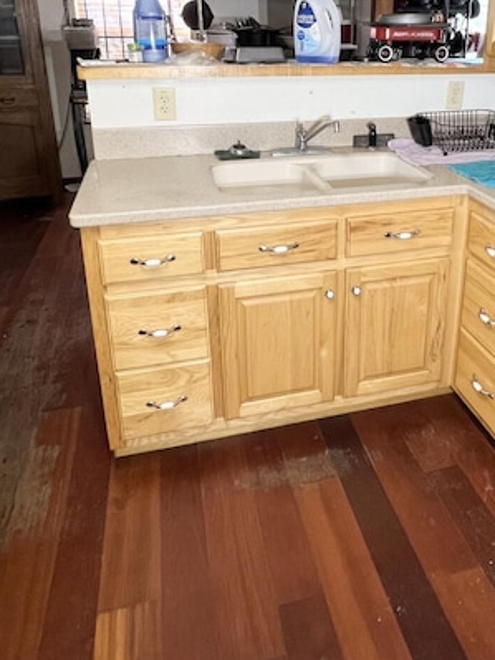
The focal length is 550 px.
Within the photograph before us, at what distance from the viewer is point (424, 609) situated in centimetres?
154

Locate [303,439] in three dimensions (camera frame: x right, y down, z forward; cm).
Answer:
(22, 35, 207)

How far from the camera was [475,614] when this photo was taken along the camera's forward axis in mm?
1506

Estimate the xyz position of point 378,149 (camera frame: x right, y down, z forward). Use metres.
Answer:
(0.52, -0.72, 2.02)

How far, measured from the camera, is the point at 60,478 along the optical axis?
2.03 metres

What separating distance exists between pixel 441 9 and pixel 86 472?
3380mm

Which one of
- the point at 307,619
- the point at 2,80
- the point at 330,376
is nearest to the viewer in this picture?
the point at 307,619

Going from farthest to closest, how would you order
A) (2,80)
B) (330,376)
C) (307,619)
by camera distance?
1. (2,80)
2. (330,376)
3. (307,619)

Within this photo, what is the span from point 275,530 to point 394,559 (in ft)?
1.13

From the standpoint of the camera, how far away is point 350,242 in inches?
68.0

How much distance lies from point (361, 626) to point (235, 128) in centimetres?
158

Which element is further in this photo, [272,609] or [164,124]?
[164,124]

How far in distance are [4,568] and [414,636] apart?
108cm

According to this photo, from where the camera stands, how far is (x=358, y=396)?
2.07 m

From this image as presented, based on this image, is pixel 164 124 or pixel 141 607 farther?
pixel 164 124

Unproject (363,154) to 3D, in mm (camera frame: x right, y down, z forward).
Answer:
(451, -687, 1995)

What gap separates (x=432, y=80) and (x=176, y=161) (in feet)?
3.64

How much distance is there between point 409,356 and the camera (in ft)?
6.61

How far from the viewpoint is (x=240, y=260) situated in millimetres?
1705

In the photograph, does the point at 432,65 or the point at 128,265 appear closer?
the point at 128,265

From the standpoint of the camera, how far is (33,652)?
5.20ft

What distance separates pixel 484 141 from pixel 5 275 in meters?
2.64

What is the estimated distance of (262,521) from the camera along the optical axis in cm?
181
